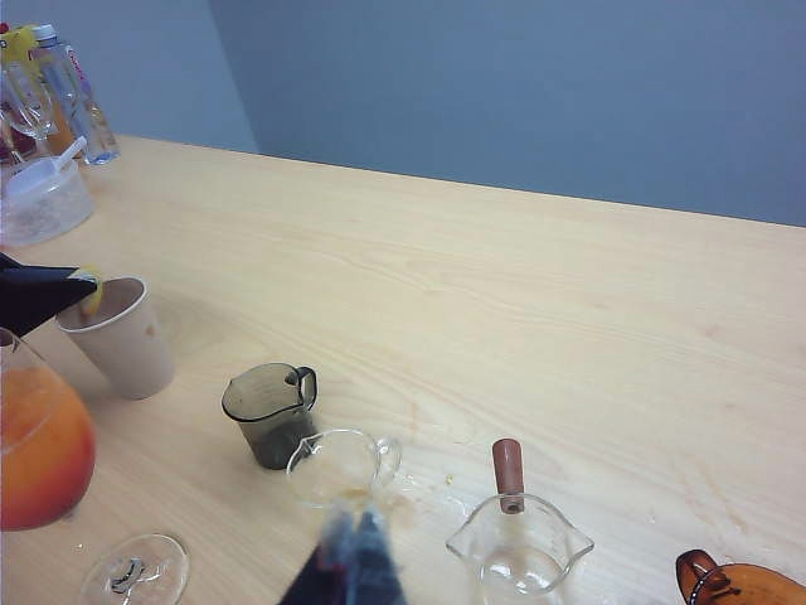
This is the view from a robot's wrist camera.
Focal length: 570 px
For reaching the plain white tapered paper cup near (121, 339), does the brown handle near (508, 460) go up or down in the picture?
up

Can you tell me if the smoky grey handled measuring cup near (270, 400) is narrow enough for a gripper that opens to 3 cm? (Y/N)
N

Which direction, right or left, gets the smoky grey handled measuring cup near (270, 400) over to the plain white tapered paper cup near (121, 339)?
left

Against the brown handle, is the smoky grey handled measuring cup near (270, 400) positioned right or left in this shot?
left

